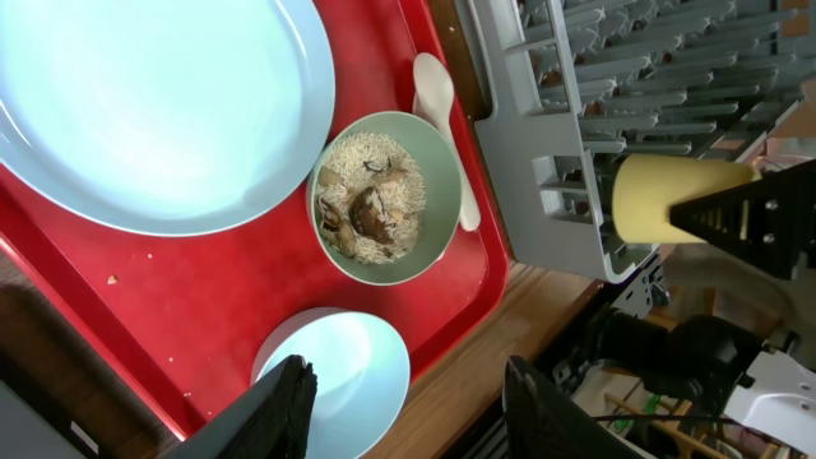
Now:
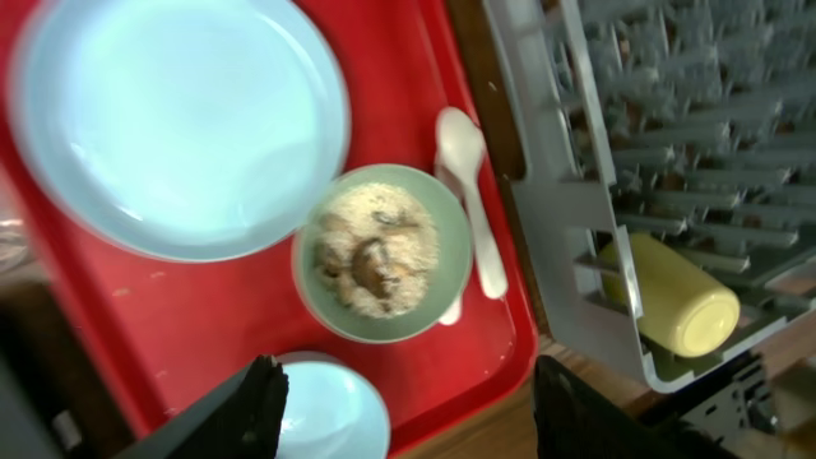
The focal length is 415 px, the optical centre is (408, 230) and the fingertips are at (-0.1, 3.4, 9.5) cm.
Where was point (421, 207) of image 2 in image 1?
[406, 152]
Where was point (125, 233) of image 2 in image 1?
[107, 215]
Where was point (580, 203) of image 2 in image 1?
[549, 134]
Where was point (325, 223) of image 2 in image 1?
[321, 179]
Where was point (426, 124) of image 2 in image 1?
[400, 71]
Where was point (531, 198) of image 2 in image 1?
[497, 133]
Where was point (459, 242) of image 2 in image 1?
[448, 181]
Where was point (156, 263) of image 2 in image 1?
[146, 242]
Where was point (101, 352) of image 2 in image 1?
[103, 350]
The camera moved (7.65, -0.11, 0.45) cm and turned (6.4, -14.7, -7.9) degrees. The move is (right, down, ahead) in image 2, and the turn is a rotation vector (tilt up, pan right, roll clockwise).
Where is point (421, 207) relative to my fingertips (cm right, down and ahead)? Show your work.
In image 1: (406, 152)
Lens distortion: small
Without the rotation = (406, 152) rotated by (-6.4, 14.7, 7.9) degrees = (522, 205)
Shift in x = 522 - 421 = 101 px
Pixels from centre = 522 - 408 = 114 px
Depth = (focal length · move right - pixels from centre · move ahead) / shift = (415 · 7.65 - 114 · 0.45) / 101 = (3174.75 - 51.3) / 101 = 3123.45 / 101 = 30.9 cm
Right of the camera = (x - centre x) · depth / focal length = (421 - 408) · 30.9 / 415 = 1.0 cm
Down from the camera = (y - centre y) · depth / focal length = (207 - 230) · 30.9 / 415 = -1.7 cm
Offset = (right, down, depth) - fingertips = (1.0, -1.7, 30.9) - (-0.1, 3.4, 9.5) = (1.1, -5.1, 21.4) cm
Would the fingertips close on that exact spot? no
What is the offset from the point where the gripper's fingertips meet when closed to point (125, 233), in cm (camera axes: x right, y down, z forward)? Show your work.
In image 1: (107, 215)
Lens distortion: small
Without the rotation = (107, 215) rotated by (-6.4, 14.7, 7.9) degrees = (248, 231)
Shift in x = 248 - 125 = 123 px
Pixels from centre = 248 - 408 = -160 px
Depth = (focal length · move right - pixels from centre · move ahead) / shift = (415 · 7.65 - (-160) · 0.45) / 123 = (3174.75 - (-72)) / 123 = 3246.75 / 123 = 26.4 cm
Right of the camera ≈ -18.3 cm
Down from the camera ≈ 0.2 cm
Offset = (right, down, depth) - fingertips = (-18.3, 0.2, 26.4) - (-0.1, 3.4, 9.5) = (-18.2, -3.2, 16.9) cm
Would the fingertips close on that exact spot? no
